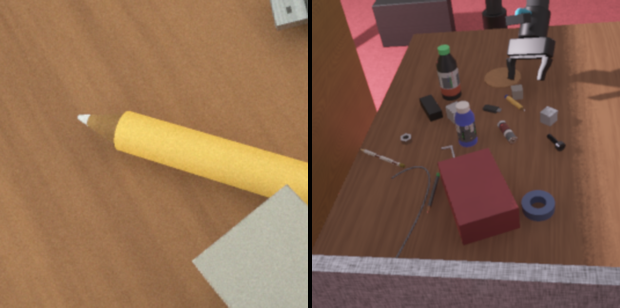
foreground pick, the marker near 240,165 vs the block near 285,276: The block.
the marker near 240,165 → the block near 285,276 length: 4 centimetres.
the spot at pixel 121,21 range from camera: 22 centimetres.
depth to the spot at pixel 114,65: 22 centimetres.
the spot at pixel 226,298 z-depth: 16 centimetres.
